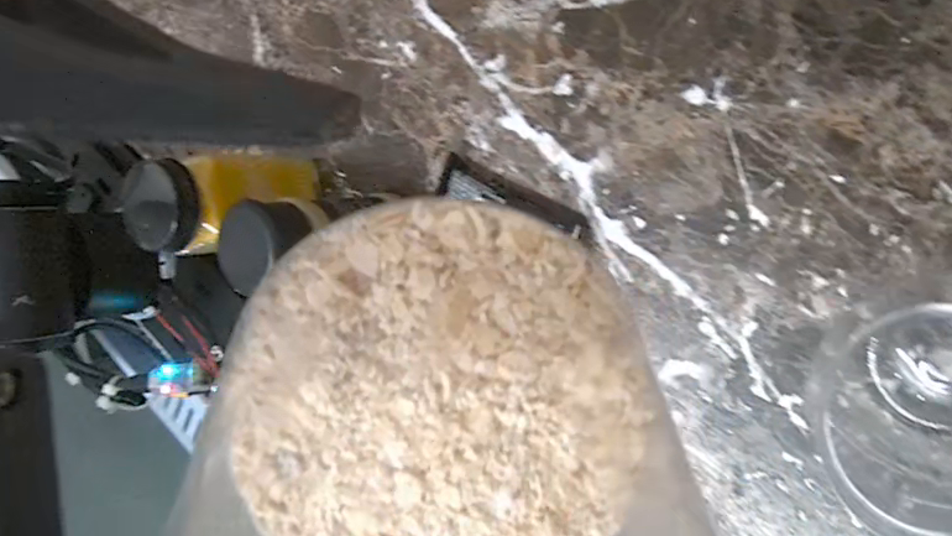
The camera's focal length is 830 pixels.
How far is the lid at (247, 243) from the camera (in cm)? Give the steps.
Real size ≈ 4.3 cm
Opposite edges: (221, 271), (290, 201)
Size in the image = sqrt((290 - 221)^2 + (271 - 201)^2) = 98 px
Distance from the camera = focal length * real size / size in the image = 830 * 4.3 / 98 = 36.4 cm
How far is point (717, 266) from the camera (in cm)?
36.9
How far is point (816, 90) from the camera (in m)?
0.34
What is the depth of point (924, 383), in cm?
33.0
